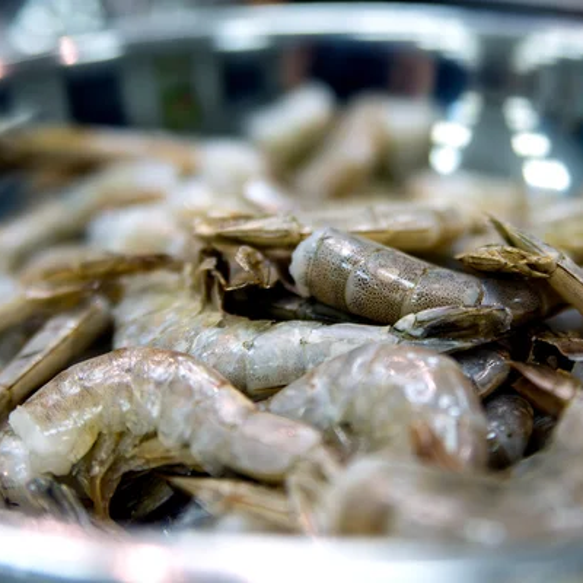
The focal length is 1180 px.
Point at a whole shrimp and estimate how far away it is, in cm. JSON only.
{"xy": [245, 335], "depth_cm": 28.3}
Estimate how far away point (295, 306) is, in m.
0.294
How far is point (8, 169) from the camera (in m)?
0.416
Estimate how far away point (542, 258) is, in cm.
27.6
